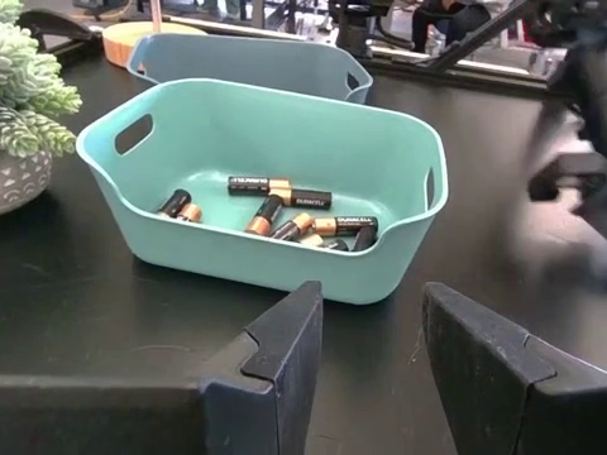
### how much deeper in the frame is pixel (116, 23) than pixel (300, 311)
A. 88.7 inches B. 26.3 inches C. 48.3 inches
B. 26.3 inches

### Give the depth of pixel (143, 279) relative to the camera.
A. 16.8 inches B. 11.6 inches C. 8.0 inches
B. 11.6 inches

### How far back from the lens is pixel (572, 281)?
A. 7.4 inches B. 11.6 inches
B. 11.6 inches

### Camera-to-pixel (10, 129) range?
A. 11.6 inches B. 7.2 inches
A. 11.6 inches

